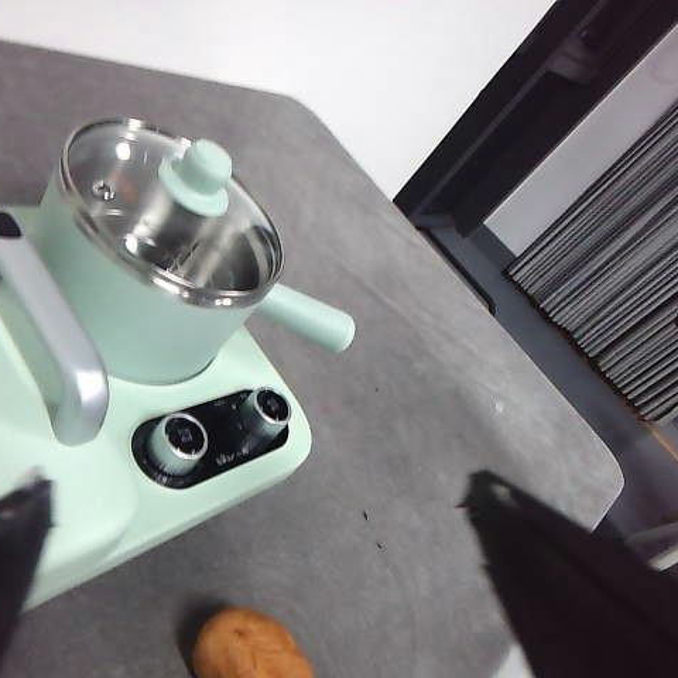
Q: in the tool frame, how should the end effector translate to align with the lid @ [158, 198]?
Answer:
0.07 m to the left and 0.01 m up
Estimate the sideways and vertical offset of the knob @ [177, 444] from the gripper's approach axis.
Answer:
0.05 m to the left and 0.12 m down
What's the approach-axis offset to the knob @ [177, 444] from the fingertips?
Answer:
0.23 m
